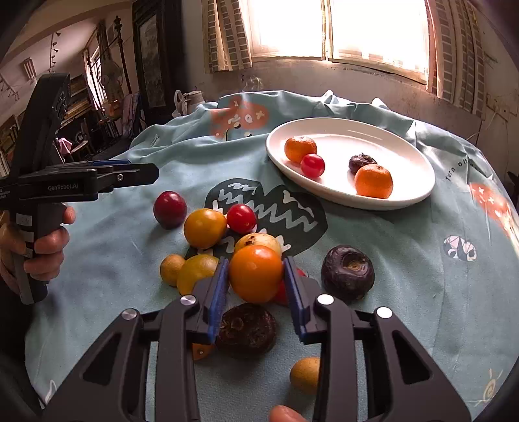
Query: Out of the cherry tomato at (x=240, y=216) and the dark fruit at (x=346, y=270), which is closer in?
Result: That would be the dark fruit.
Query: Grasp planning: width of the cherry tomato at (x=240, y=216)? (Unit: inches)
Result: About 1.2 inches across.
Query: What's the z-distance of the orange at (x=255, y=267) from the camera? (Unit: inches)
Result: Looks like 4.1 inches.
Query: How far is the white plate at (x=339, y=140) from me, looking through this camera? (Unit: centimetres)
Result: Roughly 31.9 centimetres.
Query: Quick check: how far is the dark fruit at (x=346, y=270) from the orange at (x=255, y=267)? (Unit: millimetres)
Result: My estimate is 73 millimetres.
